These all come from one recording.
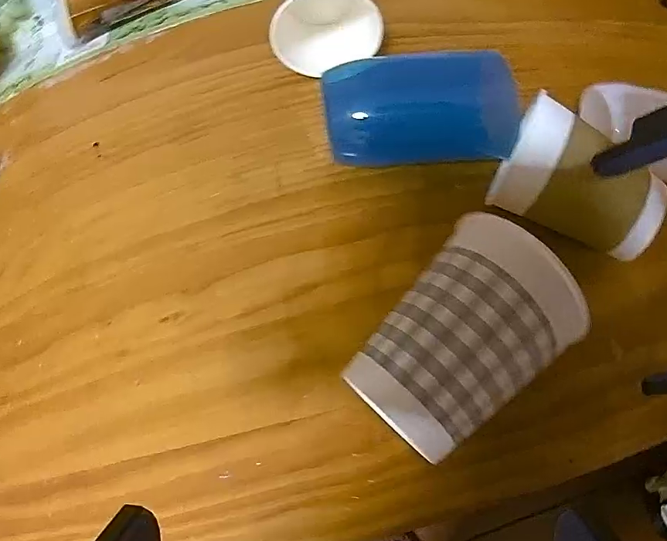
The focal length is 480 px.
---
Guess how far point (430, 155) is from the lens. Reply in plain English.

Depth: 24.9 centimetres.

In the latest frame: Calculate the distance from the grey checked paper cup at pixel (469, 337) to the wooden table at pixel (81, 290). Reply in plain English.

That's roughly 21.8 centimetres.

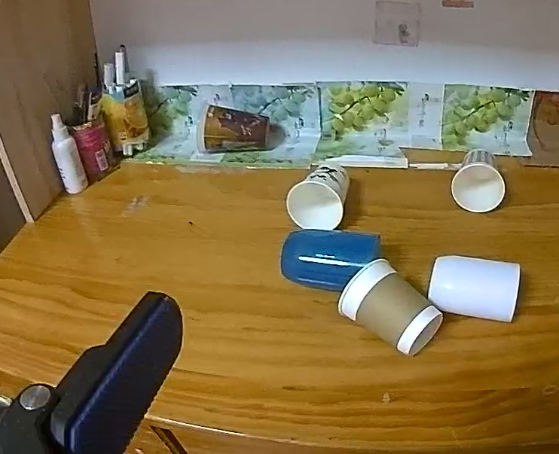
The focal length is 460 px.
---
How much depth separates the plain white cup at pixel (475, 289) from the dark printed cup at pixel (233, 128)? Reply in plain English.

By about 31.2 centimetres.

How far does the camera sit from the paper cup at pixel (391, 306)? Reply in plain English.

Roughly 41.8 centimetres.

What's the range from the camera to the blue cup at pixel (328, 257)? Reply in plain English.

Roughly 48.4 centimetres from the viewpoint.

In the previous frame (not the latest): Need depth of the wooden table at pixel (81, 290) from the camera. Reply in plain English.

It's roughly 25.5 centimetres from the lens.

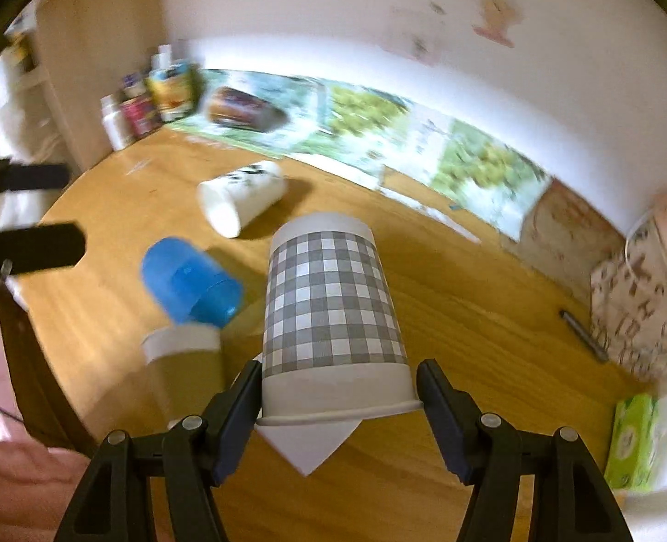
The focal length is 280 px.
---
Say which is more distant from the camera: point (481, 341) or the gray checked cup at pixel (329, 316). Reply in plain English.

Point (481, 341) is deeper.

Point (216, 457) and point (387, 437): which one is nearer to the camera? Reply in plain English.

I'd say point (216, 457).

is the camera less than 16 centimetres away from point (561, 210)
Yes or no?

No

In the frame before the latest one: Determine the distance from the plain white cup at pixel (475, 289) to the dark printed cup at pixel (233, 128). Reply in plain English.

The distance is about 46.9 centimetres.

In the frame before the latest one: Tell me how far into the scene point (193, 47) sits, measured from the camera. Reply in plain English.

74.9 centimetres, roughly.

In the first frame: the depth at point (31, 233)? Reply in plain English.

Around 28.4 centimetres.

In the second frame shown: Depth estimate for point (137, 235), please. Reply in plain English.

63.0 centimetres from the camera.

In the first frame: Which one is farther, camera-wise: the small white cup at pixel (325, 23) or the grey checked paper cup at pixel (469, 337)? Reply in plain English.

The small white cup is farther.

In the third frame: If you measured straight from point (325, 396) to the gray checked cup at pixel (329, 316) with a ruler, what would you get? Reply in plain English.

Close to 2.7 centimetres.

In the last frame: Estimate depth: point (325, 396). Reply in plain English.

It's roughly 8.1 centimetres from the lens.

